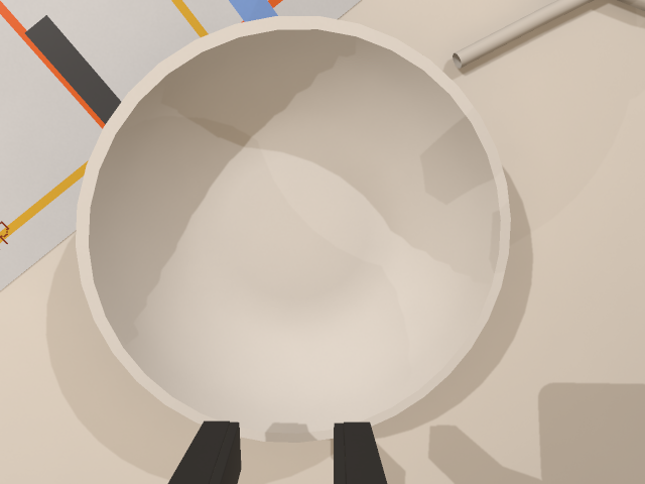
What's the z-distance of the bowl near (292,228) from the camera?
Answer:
150 mm
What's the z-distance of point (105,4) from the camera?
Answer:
133 mm
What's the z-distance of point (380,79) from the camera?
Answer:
129 mm
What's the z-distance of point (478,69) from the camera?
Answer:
152 mm
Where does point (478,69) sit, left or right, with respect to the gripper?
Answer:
Right
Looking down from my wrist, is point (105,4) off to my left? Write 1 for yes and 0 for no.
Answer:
1
